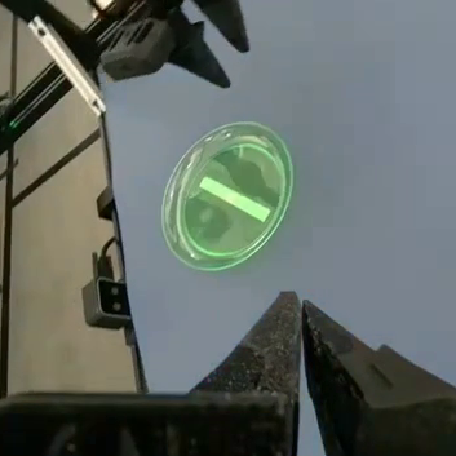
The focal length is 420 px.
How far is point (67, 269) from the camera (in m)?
2.088
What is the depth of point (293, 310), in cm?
9.2
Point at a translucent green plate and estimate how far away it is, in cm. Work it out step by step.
Location: (226, 200)
Edges: (176, 254), (278, 137)
Size in pixels = √((278 - 176)² + (254 - 137)²) = 155 px
Physical size ≈ 16.0 cm
Distance from the camera = focal length × physical size / size in pixels = 420 × 16.0 / 155 = 43.4 cm
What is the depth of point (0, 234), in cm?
258.8
